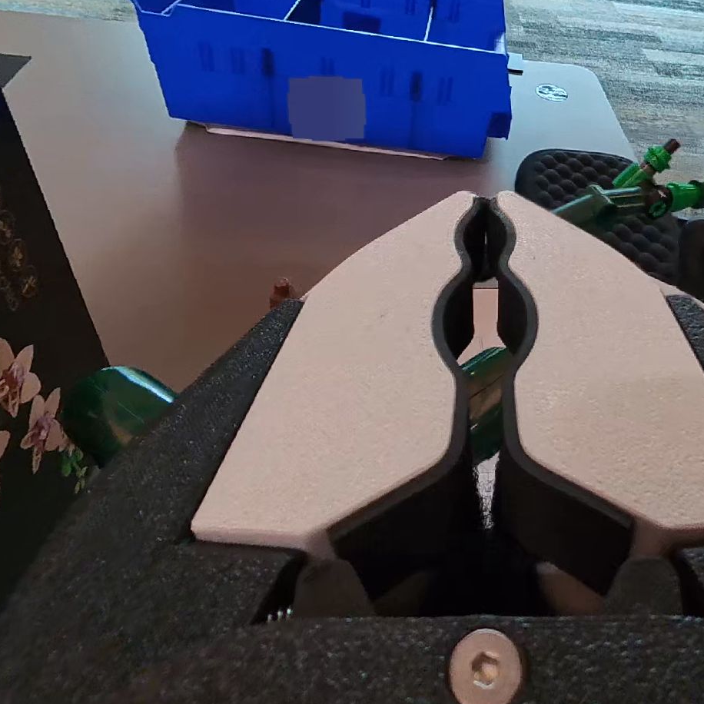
Of the spot at pixel [493, 250] and the spot at pixel [666, 129], the one farther from the camera is the spot at pixel [666, 129].
Looking through the camera, the spot at pixel [691, 558] is about 60 mm away.
The depth of the spot at pixel [289, 376] is 88 mm.
As the crow flies, the spot at pixel [666, 129] to the spot at pixel [185, 448] is 2180 mm.
